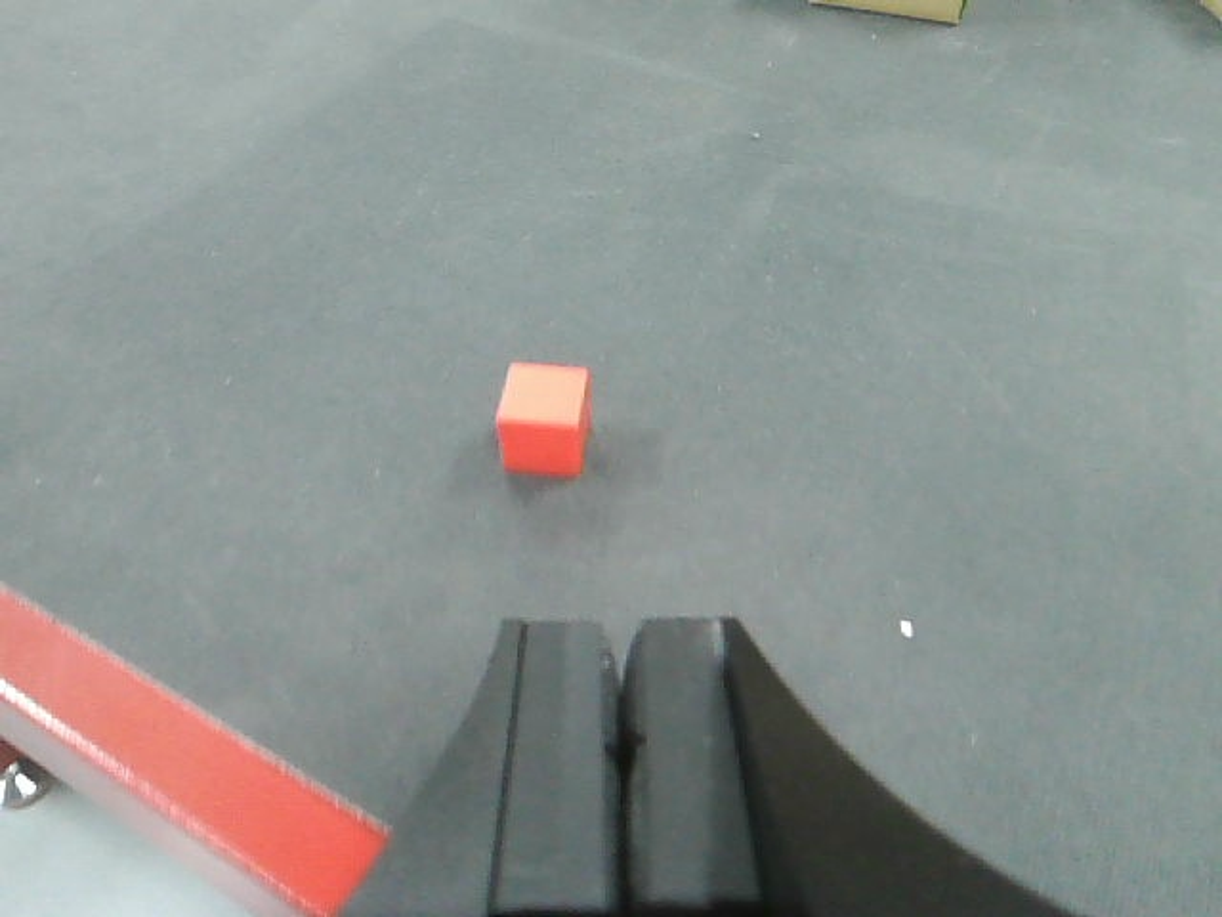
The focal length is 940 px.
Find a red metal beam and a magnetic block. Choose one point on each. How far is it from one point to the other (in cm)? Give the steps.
Red metal beam: at (256, 826), depth ≈ 31.7 cm
Magnetic block: at (545, 400), depth ≈ 40.8 cm
Offset across the image ≈ 17.0 cm
Depth offset = 40.8 − 31.7 = 9.1 cm
Distance = √(offset across the image² + depth offset²) = √(17.0² + 9.1²) = 19.3 cm
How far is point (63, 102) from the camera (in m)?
0.640
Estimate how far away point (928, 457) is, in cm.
42.9
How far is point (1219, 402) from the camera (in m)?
0.451
